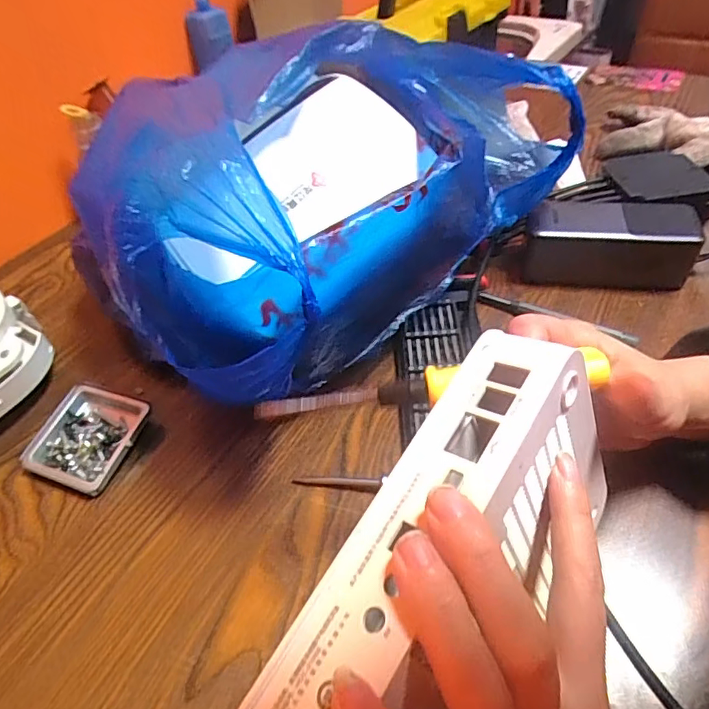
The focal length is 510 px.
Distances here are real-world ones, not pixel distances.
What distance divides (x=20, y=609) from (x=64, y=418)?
0.428ft

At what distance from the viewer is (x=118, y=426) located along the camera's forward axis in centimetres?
36.9

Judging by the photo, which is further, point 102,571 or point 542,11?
point 542,11

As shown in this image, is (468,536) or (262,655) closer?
(468,536)

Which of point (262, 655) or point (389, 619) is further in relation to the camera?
point (262, 655)

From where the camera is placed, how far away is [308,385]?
35.3 centimetres

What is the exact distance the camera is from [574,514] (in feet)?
0.565

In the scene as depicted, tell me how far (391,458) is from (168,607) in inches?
6.19

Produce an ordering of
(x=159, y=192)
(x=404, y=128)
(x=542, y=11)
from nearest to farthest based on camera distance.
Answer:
(x=159, y=192)
(x=404, y=128)
(x=542, y=11)

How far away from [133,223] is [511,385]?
21.9 cm

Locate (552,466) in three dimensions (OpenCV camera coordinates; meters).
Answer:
(0.070, 0.040, 0.181)

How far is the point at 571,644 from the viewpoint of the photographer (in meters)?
0.157

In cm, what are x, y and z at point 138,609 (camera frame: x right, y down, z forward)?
(-12.2, 14.4, 29.0)

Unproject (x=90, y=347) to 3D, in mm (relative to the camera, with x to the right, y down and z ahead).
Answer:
(-224, -6, 436)

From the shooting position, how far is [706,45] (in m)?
0.871

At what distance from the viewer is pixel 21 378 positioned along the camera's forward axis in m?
0.381

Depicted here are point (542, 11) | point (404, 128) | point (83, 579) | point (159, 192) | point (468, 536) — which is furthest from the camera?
point (542, 11)

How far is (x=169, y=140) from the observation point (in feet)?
0.915

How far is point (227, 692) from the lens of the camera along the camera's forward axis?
0.258 m

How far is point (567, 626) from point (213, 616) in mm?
199

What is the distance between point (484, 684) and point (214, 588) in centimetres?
21.2

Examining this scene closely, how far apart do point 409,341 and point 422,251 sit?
7.1cm

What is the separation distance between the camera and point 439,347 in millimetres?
388
